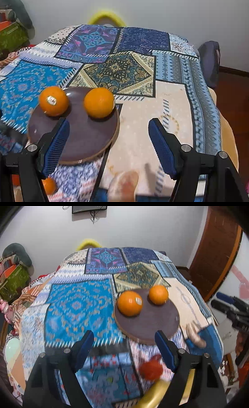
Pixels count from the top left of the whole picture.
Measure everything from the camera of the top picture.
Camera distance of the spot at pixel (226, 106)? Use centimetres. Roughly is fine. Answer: 108 centimetres
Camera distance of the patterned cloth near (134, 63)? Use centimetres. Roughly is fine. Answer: 42 centimetres
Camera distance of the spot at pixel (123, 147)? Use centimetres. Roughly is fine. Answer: 25 centimetres
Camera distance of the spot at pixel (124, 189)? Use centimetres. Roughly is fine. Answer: 19 centimetres
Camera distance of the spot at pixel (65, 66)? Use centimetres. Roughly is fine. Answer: 43 centimetres
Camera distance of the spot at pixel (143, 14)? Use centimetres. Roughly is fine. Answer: 108 centimetres
